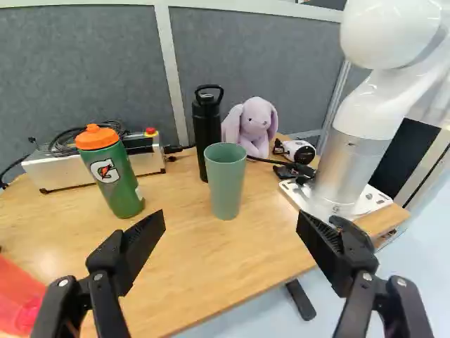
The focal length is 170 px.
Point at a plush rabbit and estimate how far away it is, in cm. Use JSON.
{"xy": [250, 123], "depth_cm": 55.8}
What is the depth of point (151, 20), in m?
0.505
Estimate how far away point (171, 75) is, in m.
0.597
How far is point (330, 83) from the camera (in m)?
0.878
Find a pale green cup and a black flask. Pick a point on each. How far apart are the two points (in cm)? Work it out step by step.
Pale green cup: pixel (223, 158), depth ~ 38.6 cm
Black flask: pixel (205, 105), depth ~ 37.9 cm
Offset across the image ~ 12.6 cm
Depth offset = 38.6 - 37.9 = 0.7 cm
Total distance = sqrt(offset across the image**2 + depth offset**2) = sqrt(12.6**2 + 0.7**2) = 12.6 cm
